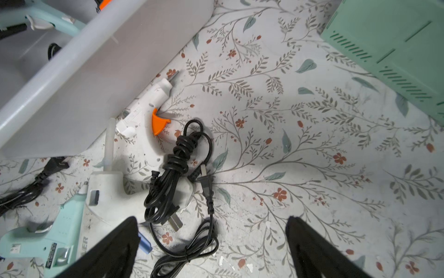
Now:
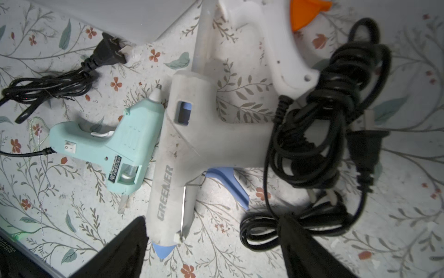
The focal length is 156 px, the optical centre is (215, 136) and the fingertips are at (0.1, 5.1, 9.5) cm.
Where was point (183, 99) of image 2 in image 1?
[94, 189]
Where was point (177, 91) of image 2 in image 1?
[90, 185]
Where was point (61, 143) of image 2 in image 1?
[8, 247]
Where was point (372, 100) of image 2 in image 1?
[209, 157]
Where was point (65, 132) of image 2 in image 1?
[13, 237]
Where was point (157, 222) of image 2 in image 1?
out of view
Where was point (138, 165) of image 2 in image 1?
[70, 246]
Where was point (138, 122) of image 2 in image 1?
[69, 212]
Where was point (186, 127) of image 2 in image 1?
[96, 206]
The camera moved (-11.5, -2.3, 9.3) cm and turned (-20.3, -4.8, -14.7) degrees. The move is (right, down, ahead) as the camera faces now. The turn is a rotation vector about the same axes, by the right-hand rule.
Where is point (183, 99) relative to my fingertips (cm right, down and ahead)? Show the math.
Same point in image 1: (94, 189)
Lens distortion: small
Without the rotation = (94, 189) rotated by (20.3, 4.8, 14.7) degrees = (114, 103)
Disparity in x = 114 − 183 = -69 px
Pixels from centre = 114 − 215 = -101 px
Depth = (focal length × move right − pixels from centre × move ahead) ÷ disparity = (156 × (-11.5) − (-101) × 9.3) ÷ (-69) = (-1794 − (-939.3)) ÷ (-69) = -854.7 ÷ (-69) = 12.4 cm
Right of the camera ≈ -2.5 cm
Down from the camera ≈ -2.7 cm
Offset = (right, down, depth) − fingertips = (-2.5, -2.7, 12.4) − (0.1, 5.1, 9.5) = (-2.6, -7.8, 2.9) cm
Between the fingers? no
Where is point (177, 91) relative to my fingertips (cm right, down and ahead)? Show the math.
Same point in image 1: (90, 185)
Lens distortion: small
Without the rotation = (90, 185) rotated by (20.3, 4.8, 14.7) degrees = (110, 99)
Disparity in x = 110 − 177 = -67 px
Pixels from centre = 110 − 215 = -105 px
Depth = (focal length × move right − pixels from centre × move ahead) ÷ disparity = (156 × (-11.5) − (-105) × 9.3) ÷ (-67) = (-1794 − (-976.5)) ÷ (-67) = -817.5 ÷ (-67) = 12.2 cm
Right of the camera ≈ -3.0 cm
Down from the camera ≈ -3.3 cm
Offset = (right, down, depth) − fingertips = (-3.0, -3.3, 12.2) − (0.1, 5.1, 9.5) = (-3.1, -8.4, 2.7) cm
Between the fingers? no
